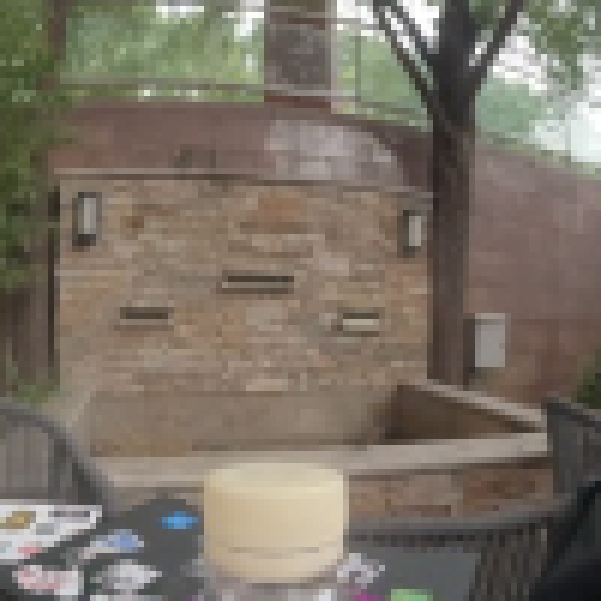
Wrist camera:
(1) What's the depth of the spot at pixel (x=75, y=189) in this frame, in feet?
Solution: 9.6
(2) is the bench at pixel (x=441, y=471) further away than 2 ft from cam
Solution: yes
(3) Measure the bench at pixel (x=441, y=471) to the spot at pixel (x=267, y=129), straight line. (in feet)
Solution: 8.3
(4) Distance between the spot at pixel (x=75, y=189) and the spot at pixel (x=261, y=207) please
(in feet)
Solution: 3.9
(5) Report the depth value at the spot at pixel (x=267, y=129). (in feet)
Solution: 11.2
